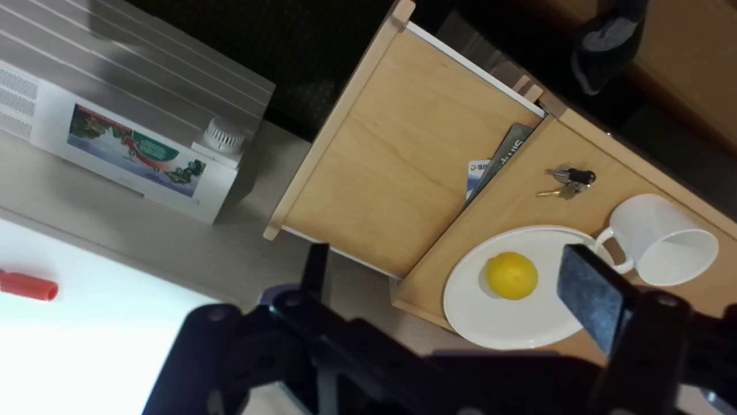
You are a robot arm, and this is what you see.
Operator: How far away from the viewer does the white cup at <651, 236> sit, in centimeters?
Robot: 53.8 centimeters or so.
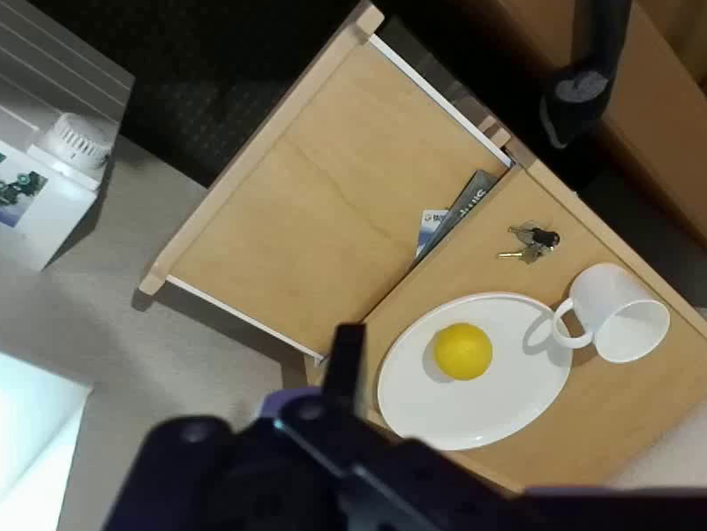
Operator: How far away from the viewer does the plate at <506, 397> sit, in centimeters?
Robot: 86.2 centimeters or so.
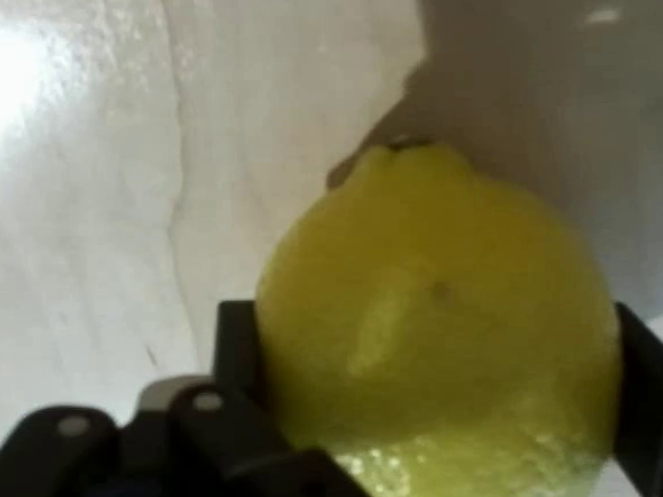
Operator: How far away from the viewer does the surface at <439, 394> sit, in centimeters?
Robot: 13.1 centimeters or so.
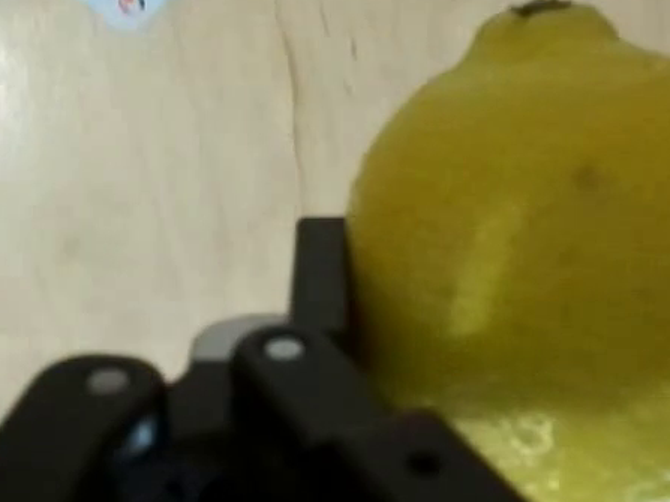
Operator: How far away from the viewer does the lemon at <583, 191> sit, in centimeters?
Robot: 13.1 centimeters or so.
